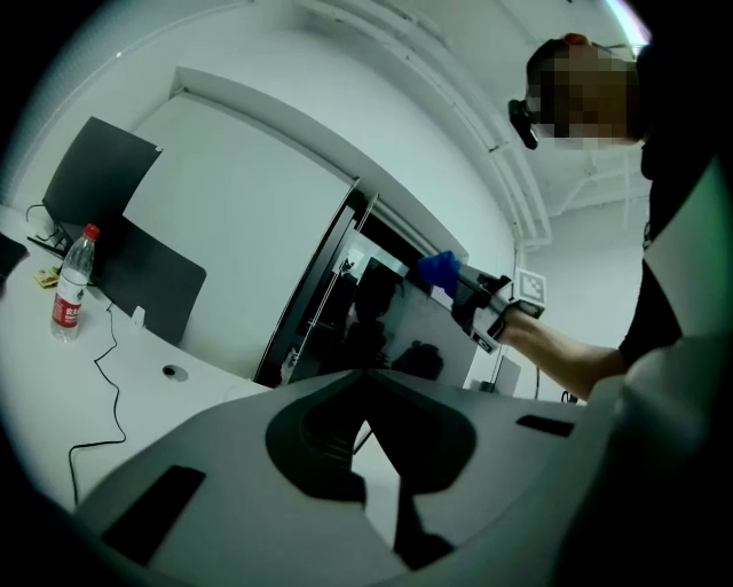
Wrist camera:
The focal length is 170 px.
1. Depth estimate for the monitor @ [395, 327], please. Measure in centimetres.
approximately 44.9 centimetres
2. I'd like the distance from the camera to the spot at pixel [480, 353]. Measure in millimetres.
approximately 1160 millimetres
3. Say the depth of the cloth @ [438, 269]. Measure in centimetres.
approximately 35.5 centimetres
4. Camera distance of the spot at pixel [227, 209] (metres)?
approximately 0.547 metres
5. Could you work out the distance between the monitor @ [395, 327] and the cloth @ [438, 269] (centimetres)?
approximately 18.8 centimetres
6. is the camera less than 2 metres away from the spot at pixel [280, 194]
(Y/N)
Y
